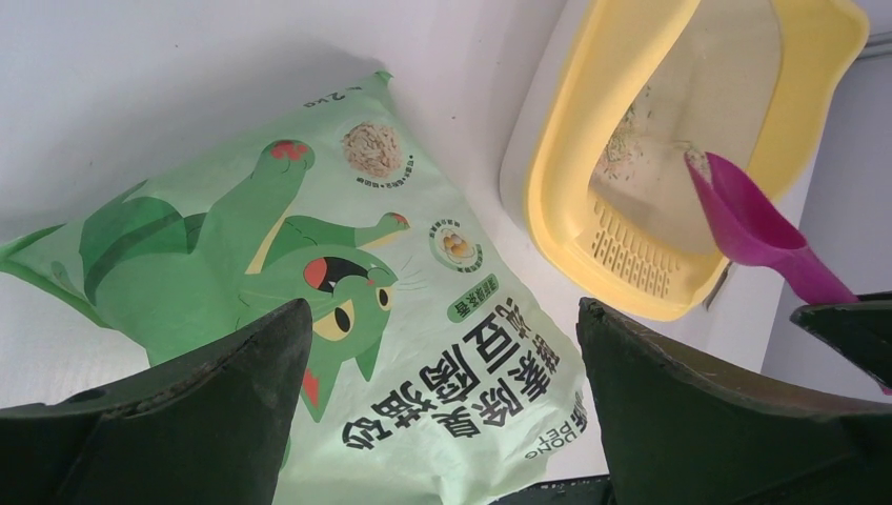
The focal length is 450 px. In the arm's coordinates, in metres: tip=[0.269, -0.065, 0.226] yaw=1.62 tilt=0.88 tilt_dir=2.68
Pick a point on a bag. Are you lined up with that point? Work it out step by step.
Bag: pixel (313, 213)
Going straight down, the gripper lands at: (342, 263)
Gap right in the picture ≈ -0.010 m
Gap up in the picture ≈ 0.027 m
Picture right, in the arm's axes = (cos(yaw), sin(yaw)) = (cos(1.62), sin(1.62)) = (-0.049, 0.999)
Picture up, in the arm's axes = (-sin(yaw), cos(yaw)) = (-0.999, -0.049)
Move = gap right × picture right + gap up × picture up = -0.010 × (-0.049, 0.999) + 0.027 × (-0.999, -0.049) = (-0.026, -0.011) m
Goal = tip + move = (0.269, -0.065) + (-0.026, -0.011) = (0.243, -0.076) m
Distance to move = √((-0.026)² + (-0.011)²) = 0.028 m
Lined up (within 0.02 m)? 0.028 ≥ 0.02, so no
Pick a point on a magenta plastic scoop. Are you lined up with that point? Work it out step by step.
Magenta plastic scoop: pixel (756, 237)
Going straight down, the gripper lands at: (342, 263)
Gap right in the picture ≈ 0.309 m
Gap up in the picture ≈ 0.001 m
Picture right, in the arm's axes = (cos(yaw), sin(yaw)) = (cos(1.62), sin(1.62)) = (-0.049, 0.999)
Picture up, in the arm's axes = (-sin(yaw), cos(yaw)) = (-0.999, -0.049)
Move = gap right × picture right + gap up × picture up = 0.309 × (-0.049, 0.999) + 0.001 × (-0.999, -0.049) = (-0.016, 0.309) m
Goal = tip + move = (0.269, -0.065) + (-0.016, 0.309) = (0.253, 0.244) m
Distance to move = √((-0.016)² + 0.309²) = 0.309 m
Lined up (within 0.02 m)? 0.309 ≥ 0.02, so no
